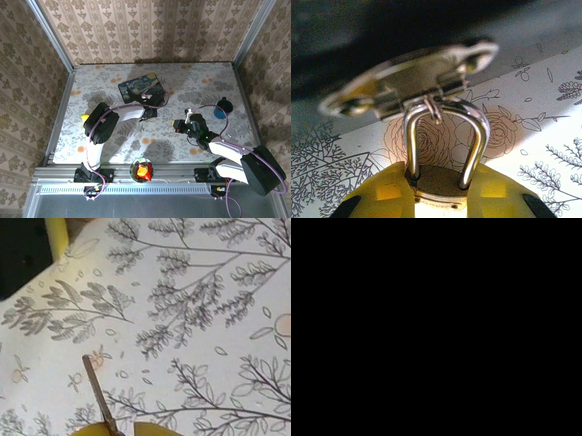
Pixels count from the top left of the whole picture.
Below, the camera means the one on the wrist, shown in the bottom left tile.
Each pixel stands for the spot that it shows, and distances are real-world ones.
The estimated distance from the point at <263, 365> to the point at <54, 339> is 12.1 cm.
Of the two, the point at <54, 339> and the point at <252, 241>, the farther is the point at <54, 339>.
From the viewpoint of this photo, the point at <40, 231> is 19.6 cm away.
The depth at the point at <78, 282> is 22.9 cm.
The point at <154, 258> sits 20.0 cm from the camera.
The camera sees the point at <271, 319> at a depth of 15.8 cm.
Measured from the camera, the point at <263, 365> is 15.7 cm away.
